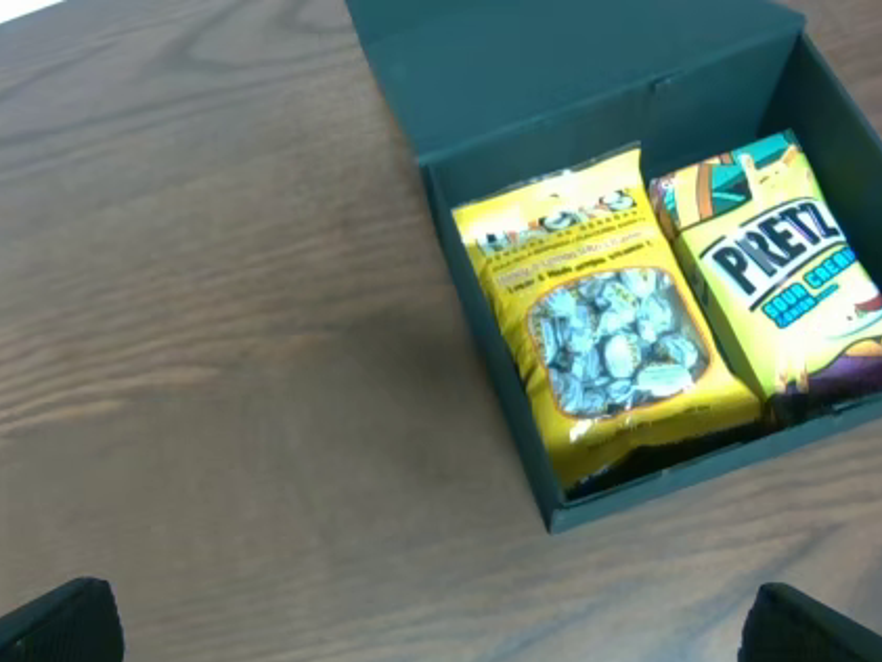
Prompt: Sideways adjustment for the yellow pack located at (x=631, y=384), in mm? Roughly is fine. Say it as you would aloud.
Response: right: one hundred two millimetres

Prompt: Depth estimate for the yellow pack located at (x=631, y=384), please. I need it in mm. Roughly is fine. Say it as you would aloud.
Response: three hundred thirty-five millimetres

